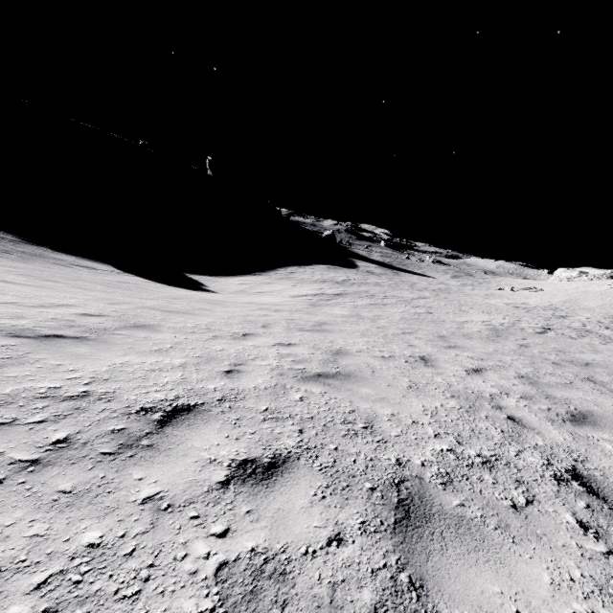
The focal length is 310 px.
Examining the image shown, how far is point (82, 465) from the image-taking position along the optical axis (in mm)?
2104

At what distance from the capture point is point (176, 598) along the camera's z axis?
1429 millimetres

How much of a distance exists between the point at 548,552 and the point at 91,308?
8438 mm

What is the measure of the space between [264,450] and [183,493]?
2.51ft

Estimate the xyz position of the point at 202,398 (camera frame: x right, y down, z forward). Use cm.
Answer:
(-113, 101, 334)

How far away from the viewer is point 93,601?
53.3 inches

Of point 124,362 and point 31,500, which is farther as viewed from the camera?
point 124,362

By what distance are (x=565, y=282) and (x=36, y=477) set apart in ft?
224

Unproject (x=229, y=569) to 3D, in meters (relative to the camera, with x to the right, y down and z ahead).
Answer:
(-0.40, 1.37, 1.60)

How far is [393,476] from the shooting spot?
262 centimetres

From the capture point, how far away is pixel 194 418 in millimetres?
2939

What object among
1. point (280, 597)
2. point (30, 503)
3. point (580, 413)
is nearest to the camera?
point (280, 597)

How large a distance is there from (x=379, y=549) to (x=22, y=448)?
8.25ft

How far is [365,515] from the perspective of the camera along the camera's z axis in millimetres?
2135

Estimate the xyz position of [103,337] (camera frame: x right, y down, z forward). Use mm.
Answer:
(-3367, 517, 5094)

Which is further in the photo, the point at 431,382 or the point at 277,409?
the point at 431,382

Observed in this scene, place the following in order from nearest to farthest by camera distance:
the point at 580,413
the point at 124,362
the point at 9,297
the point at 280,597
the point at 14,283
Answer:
the point at 280,597, the point at 124,362, the point at 580,413, the point at 9,297, the point at 14,283

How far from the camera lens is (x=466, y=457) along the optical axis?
3.16 metres

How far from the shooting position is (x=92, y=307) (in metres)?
7.20

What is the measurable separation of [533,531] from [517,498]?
37 centimetres

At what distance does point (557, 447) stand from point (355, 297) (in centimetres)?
1971

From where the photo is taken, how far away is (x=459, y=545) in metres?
2.03

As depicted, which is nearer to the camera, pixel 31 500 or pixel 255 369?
pixel 31 500
